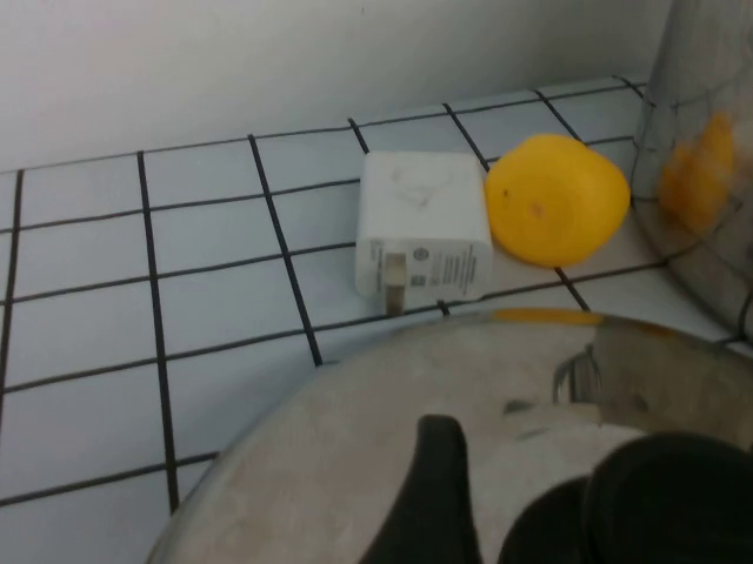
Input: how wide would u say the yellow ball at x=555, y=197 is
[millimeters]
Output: Somewhere near 55 millimeters.
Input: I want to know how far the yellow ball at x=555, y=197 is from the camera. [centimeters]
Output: Estimated at 29.4 centimeters.
